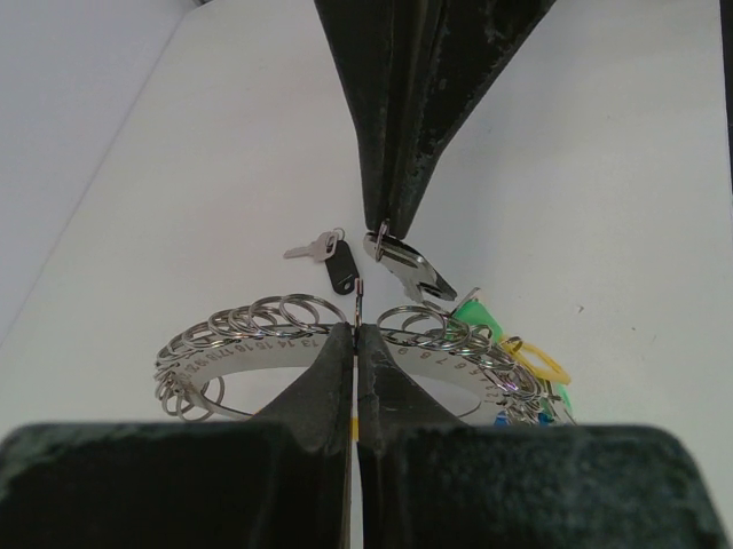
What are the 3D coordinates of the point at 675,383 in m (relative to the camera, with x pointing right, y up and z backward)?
(0.142, -0.050, -0.225)

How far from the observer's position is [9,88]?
1.889 ft

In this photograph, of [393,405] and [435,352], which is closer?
[393,405]

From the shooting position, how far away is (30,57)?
1.954ft

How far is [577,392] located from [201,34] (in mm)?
710

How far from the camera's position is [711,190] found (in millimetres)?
258

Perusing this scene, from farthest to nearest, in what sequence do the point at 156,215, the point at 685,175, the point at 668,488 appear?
the point at 156,215 → the point at 685,175 → the point at 668,488

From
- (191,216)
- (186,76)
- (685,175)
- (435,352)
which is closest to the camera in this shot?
(435,352)

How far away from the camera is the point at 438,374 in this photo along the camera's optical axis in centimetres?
16.9

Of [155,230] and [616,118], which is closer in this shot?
[616,118]

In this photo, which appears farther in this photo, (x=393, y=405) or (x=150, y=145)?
(x=150, y=145)

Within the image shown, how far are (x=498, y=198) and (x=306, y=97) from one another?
0.259 m

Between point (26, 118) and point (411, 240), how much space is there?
534mm

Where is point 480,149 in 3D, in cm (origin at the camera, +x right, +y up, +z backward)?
(8.1, 8.9, -35.0)

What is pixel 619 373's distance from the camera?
23.9 centimetres

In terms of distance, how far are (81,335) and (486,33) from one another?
1.693 feet

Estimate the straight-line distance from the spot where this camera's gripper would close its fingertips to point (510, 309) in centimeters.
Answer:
15.8

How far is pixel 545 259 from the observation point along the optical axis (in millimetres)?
286

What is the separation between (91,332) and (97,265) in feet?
0.294

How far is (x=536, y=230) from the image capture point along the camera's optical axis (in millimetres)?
298

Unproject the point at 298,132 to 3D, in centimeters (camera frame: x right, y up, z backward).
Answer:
(-6.5, 13.6, -47.4)

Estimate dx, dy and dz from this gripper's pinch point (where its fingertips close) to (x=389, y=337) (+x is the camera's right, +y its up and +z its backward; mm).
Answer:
(10, -2, -7)

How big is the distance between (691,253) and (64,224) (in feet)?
2.199

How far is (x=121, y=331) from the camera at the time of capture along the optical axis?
0.460 m

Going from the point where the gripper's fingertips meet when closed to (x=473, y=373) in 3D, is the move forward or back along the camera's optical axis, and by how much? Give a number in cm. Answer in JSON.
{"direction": "forward", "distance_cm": 2.1}

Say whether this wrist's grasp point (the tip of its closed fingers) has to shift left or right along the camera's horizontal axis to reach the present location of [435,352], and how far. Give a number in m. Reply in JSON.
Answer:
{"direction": "right", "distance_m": 0.026}

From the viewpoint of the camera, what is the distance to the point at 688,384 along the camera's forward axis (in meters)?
0.223
